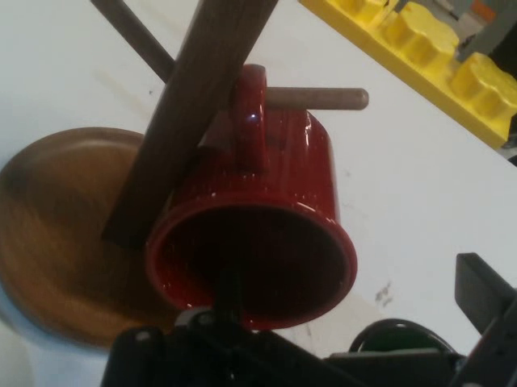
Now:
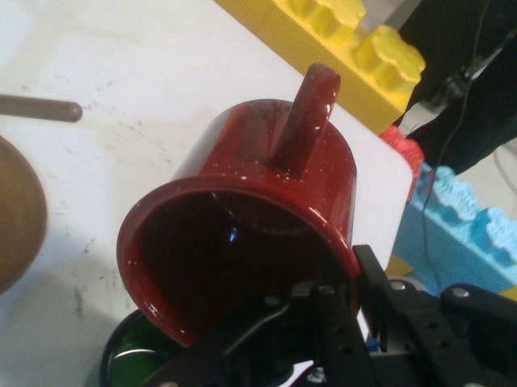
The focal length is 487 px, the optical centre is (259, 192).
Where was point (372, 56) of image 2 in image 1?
[472, 84]
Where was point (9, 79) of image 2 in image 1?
hidden
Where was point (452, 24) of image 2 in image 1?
out of view
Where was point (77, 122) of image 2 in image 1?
hidden
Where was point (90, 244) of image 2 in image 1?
hidden
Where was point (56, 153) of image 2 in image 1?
hidden
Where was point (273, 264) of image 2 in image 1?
out of view
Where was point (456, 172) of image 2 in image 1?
out of view
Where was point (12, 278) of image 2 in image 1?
hidden
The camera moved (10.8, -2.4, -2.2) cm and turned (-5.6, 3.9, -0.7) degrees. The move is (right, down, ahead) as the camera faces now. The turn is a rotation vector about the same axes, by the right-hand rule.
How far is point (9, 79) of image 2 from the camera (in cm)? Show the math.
Same point in image 1: hidden, so can't triangulate
Estimated depth ≈ 41.0 cm
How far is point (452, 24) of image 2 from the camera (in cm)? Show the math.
Same point in image 1: out of view, so can't triangulate
Estimated depth ≈ 94.2 cm
